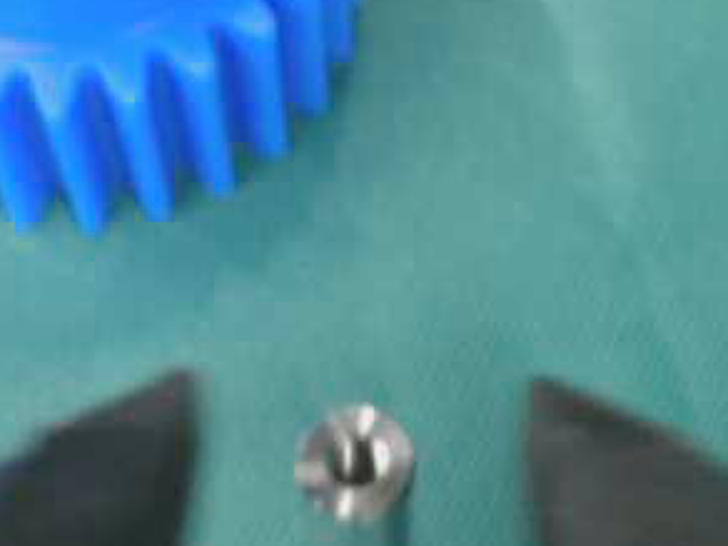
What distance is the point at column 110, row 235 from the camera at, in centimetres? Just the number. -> 22.4
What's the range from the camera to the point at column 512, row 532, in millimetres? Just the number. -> 202
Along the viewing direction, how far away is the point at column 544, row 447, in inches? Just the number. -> 5.6
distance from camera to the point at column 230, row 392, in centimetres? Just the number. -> 21.2
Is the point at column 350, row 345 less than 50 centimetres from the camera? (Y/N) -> Y
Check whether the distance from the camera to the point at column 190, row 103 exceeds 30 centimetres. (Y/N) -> N
